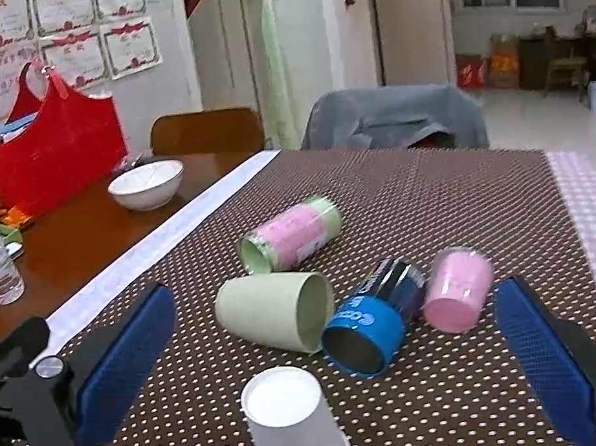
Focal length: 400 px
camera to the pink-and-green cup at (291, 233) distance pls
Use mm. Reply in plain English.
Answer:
484 mm or so.
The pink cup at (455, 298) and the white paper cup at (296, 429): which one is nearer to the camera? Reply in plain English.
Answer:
The white paper cup sits closer.
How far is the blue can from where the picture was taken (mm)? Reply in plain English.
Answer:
Close to 314 mm.
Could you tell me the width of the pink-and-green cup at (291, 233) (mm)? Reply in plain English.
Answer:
Approximately 66 mm.
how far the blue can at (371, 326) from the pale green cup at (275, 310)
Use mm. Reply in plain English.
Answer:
Estimated: 87 mm.
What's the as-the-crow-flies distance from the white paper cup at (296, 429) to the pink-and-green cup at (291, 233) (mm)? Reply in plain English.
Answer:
Roughly 290 mm.
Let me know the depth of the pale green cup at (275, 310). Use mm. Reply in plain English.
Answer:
I'd say 338 mm.
